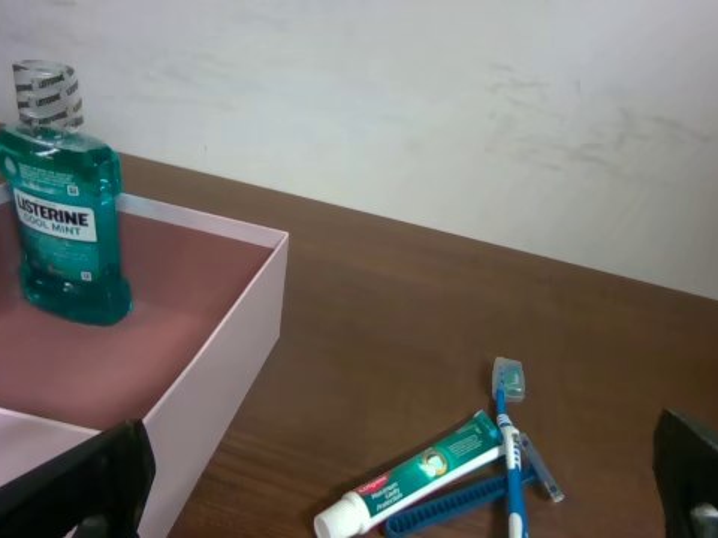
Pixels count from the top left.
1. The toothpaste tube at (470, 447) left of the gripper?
Nope.
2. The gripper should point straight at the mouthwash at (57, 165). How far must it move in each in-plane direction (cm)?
left by 20.0, then up by 0.7
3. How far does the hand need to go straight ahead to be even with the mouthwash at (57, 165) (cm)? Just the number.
21.8
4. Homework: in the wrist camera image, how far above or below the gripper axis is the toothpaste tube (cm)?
down by 16.1
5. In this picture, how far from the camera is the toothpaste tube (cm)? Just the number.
30.9
